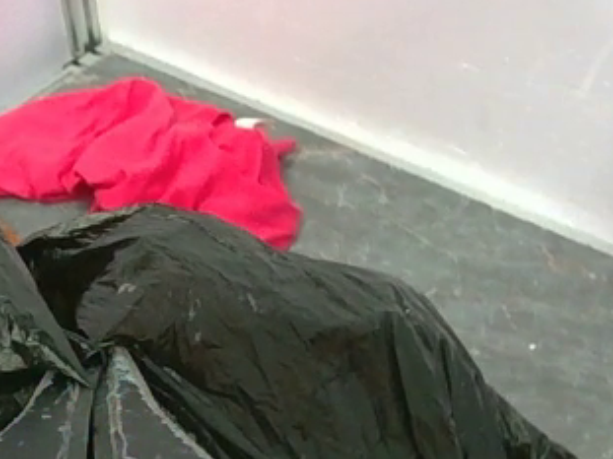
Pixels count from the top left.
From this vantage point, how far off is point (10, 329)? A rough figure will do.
13 centimeters
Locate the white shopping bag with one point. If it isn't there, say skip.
skip
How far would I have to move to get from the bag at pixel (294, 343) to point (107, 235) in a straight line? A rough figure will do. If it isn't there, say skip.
4 centimeters
